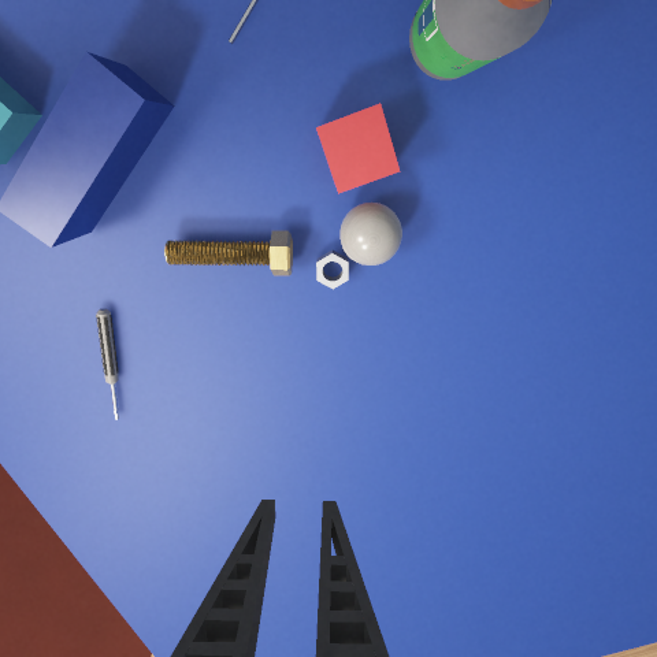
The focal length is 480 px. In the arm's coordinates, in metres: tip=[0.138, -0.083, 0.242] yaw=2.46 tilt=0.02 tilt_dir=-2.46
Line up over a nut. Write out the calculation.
Nut: at (333, 279)
Where the gripper would land: (323, 267)
Gap right in the image ~ 0.009 m
Gap up in the image ~ -0.008 m
Image right, in the arm's axes = (cos(yaw), sin(yaw)) = (cos(2.46), sin(2.46)) = (-0.777, 0.630)
Image up, in the arm's axes = (-sin(yaw), cos(yaw)) = (-0.630, -0.777)
Move = gap right * image right + gap up * image up = 0.009 * (-0.777, 0.630) + (-0.008) * (-0.630, -0.777) = (-0.002, 0.012) m
New position = tip + move = (0.138, -0.083) + (-0.002, 0.012) = (0.136, -0.071) m
Distance to move = sqrt((-0.002)**2 + 0.012**2) = 0.012 m
Lined up already (within 0.02 m)? 0.012 < 0.02, so yes
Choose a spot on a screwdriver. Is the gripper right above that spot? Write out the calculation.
Screwdriver: at (108, 352)
Where the gripper would land: (323, 267)
Gap right in the image ~ -0.183 m
Gap up in the image ~ -0.075 m
Image right, in the arm's axes = (cos(yaw), sin(yaw)) = (cos(2.46), sin(2.46)) = (-0.777, 0.630)
Image up, in the arm's axes = (-sin(yaw), cos(yaw)) = (-0.630, -0.777)
Move = gap right * image right + gap up * image up = -0.183 * (-0.777, 0.630) + (-0.075) * (-0.630, -0.777) = (0.189, -0.057) m
New position = tip + move = (0.138, -0.083) + (0.189, -0.057) = (0.327, -0.140) m
Distance to move = sqrt(0.189**2 + (-0.057)**2) = 0.197 m
Lined up (within 0.02 m)? 0.197 >= 0.02, so no
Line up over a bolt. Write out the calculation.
Bolt: at (234, 253)
Where the gripper would land: (323, 267)
Gap right in the image ~ -0.067 m
Gap up in the image ~ 0.015 m
Image right, in the arm's axes = (cos(yaw), sin(yaw)) = (cos(2.46), sin(2.46)) = (-0.777, 0.630)
Image up, in the arm's axes = (-sin(yaw), cos(yaw)) = (-0.630, -0.777)
Move = gap right * image right + gap up * image up = -0.067 * (-0.777, 0.630) + 0.015 * (-0.630, -0.777) = (0.043, -0.054) m
New position = tip + move = (0.138, -0.083) + (0.043, -0.054) = (0.181, -0.137) m
Distance to move = sqrt(0.043**2 + (-0.054)**2) = 0.069 m
Lined up already (within 0.02 m)? 0.069 >= 0.02, so no
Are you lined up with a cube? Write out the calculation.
Cube: at (359, 148)
Where the gripper would land: (323, 267)
Gap right in the image ~ 0.025 m
Gap up in the image ~ 0.093 m
Image right, in the arm's axes = (cos(yaw), sin(yaw)) = (cos(2.46), sin(2.46)) = (-0.777, 0.630)
Image up, in the arm's axes = (-sin(yaw), cos(yaw)) = (-0.630, -0.777)
Move = gap right * image right + gap up * image up = 0.025 * (-0.777, 0.630) + 0.093 * (-0.630, -0.777) = (-0.078, -0.057) m
New position = tip + move = (0.138, -0.083) + (-0.078, -0.057) = (0.060, -0.140) m
Distance to move = sqrt((-0.078)**2 + (-0.057)**2) = 0.097 m
Lined up (within 0.02 m)? 0.097 >= 0.02, so no
